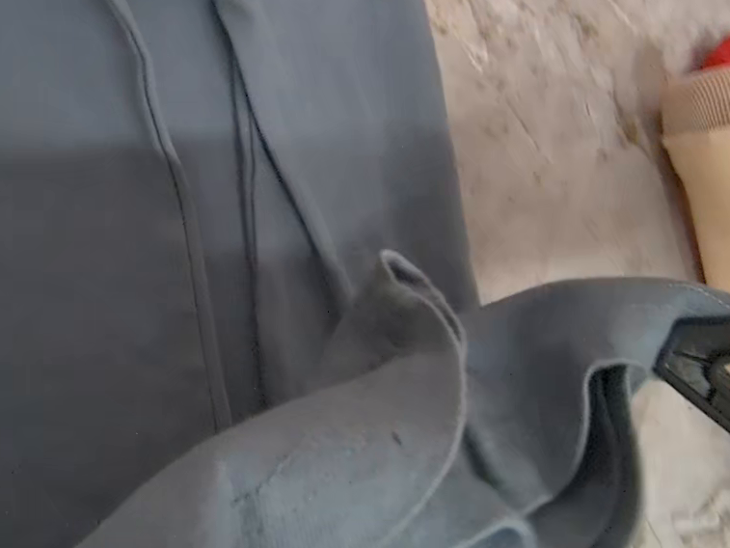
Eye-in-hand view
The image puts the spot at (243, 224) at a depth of 9 in.
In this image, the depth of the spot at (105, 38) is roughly 7 in.
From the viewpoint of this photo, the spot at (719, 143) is 16 in away.
